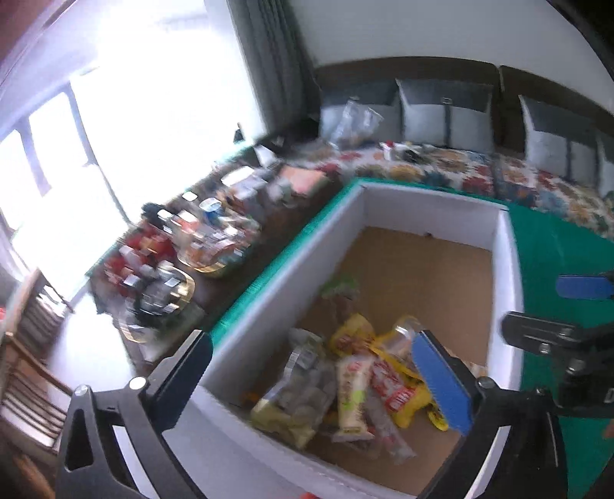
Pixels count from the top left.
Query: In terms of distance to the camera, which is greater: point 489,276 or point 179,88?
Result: Point 179,88
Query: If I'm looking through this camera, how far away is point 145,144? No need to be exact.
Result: 1.10 m
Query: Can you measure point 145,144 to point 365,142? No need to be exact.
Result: 1.38 m
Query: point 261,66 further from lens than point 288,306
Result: Yes
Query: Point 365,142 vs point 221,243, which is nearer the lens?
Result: Point 221,243
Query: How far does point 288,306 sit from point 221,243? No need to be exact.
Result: 0.36 m
